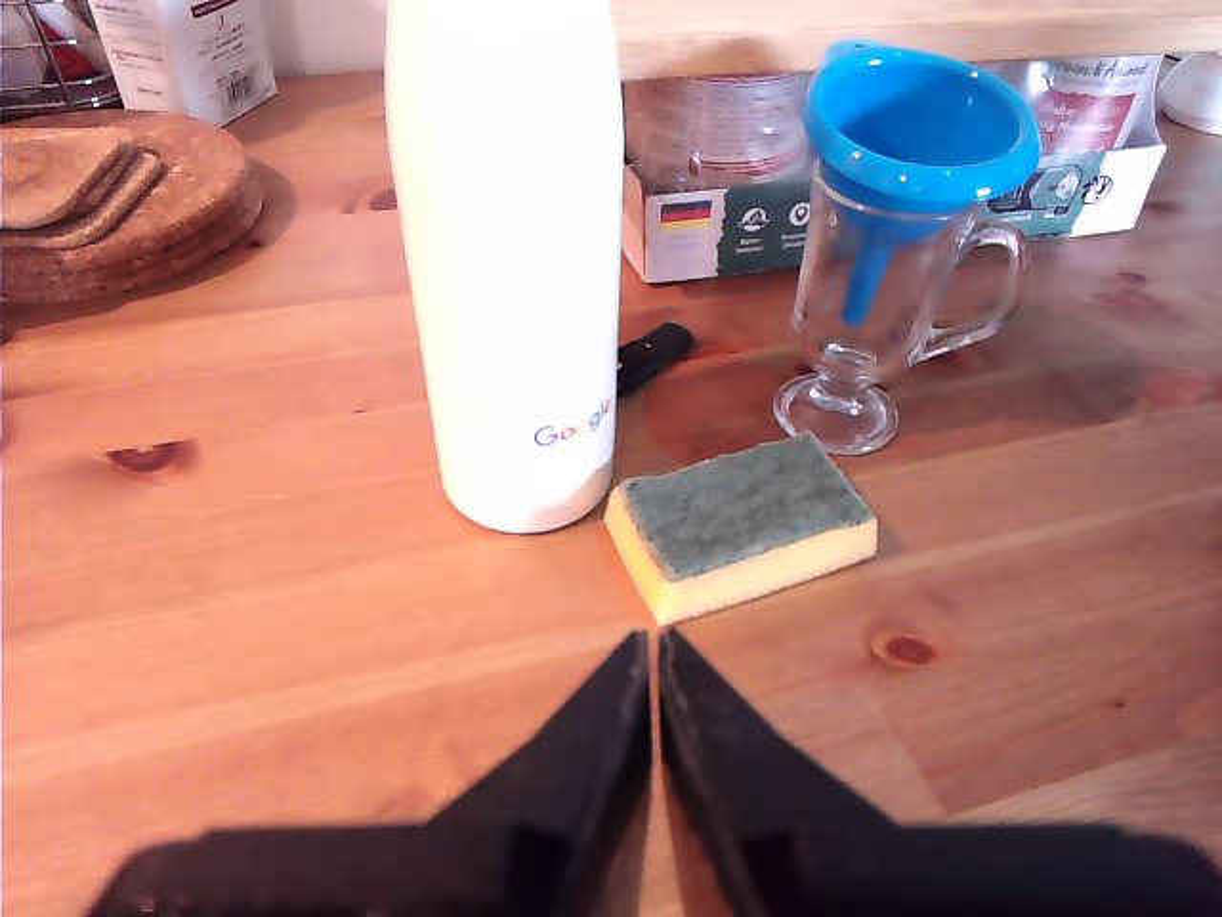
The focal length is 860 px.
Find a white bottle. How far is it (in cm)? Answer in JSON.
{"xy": [506, 251], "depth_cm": 24.7}
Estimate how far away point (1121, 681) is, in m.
0.279
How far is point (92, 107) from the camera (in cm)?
59.8
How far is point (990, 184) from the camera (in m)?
0.277
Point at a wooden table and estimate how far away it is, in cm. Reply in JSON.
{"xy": [289, 574], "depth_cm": 31.4}
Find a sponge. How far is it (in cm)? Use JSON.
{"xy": [741, 524], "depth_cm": 29.7}
